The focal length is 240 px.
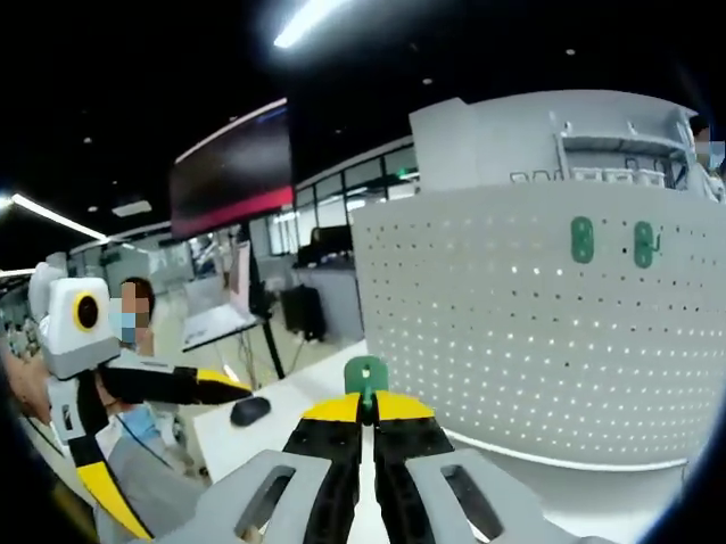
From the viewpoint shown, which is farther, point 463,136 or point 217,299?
point 217,299

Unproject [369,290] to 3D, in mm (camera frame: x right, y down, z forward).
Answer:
(10, 30, 385)

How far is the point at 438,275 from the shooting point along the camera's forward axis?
0.950 feet

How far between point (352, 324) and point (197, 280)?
3.225m

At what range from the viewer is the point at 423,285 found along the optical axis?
1.012 feet

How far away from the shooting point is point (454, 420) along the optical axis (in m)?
0.307

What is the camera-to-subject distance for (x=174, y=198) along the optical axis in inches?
27.51

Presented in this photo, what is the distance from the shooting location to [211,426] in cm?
35.8

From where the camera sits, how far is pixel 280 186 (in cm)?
59.0

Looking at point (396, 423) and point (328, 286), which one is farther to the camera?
point (328, 286)

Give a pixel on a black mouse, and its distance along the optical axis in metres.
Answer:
(249, 411), 0.395 metres

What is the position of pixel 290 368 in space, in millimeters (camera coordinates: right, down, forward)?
(-698, 918, 2116)

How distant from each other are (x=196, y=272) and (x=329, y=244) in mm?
3112

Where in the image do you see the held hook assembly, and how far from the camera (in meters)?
[365,373], 0.126 meters

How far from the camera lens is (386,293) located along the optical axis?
0.358 meters

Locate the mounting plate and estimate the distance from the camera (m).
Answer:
(512,330), 0.230 m

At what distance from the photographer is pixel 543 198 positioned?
180 millimetres

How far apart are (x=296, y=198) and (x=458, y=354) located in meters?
0.526

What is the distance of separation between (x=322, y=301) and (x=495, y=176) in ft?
8.040

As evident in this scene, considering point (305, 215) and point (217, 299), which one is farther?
point (305, 215)
